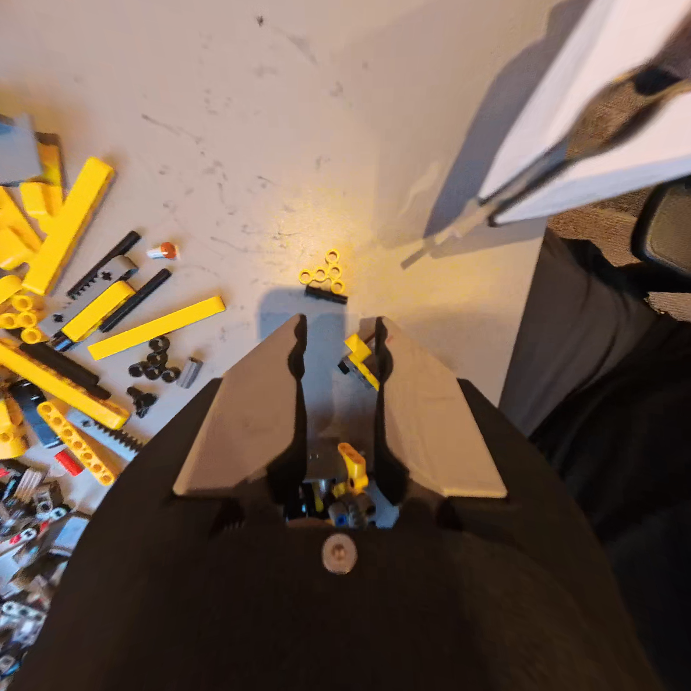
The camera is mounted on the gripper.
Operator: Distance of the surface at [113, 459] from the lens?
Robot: about 16.9 centimetres
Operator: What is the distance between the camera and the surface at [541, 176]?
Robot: about 10.5 centimetres
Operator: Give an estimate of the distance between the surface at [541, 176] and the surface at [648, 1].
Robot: about 4.1 centimetres
